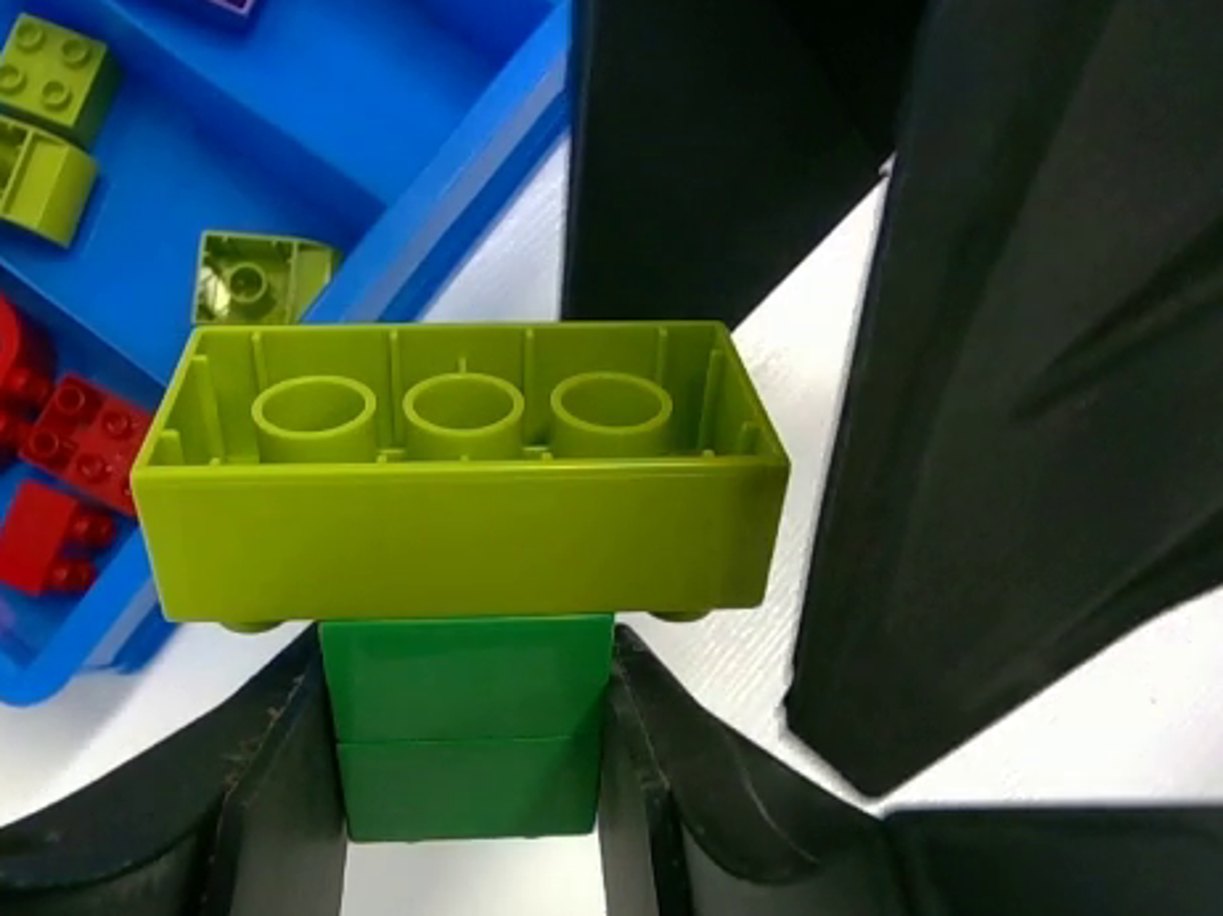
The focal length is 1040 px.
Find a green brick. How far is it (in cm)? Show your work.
Location: (56, 78)
Edge pixels: (37, 120), (77, 33)
Apparent size = √((77 − 37)² + (120 − 33)²) = 96 px
Real size ≈ 3.2 cm
Depth = focal length × real size ÷ apparent size = 1040 × 3.2 ÷ 96 = 34.7 cm
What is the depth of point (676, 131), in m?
0.149
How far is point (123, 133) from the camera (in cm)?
36.1
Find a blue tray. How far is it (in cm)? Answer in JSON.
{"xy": [382, 107], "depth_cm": 36.6}
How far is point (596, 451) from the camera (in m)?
0.108
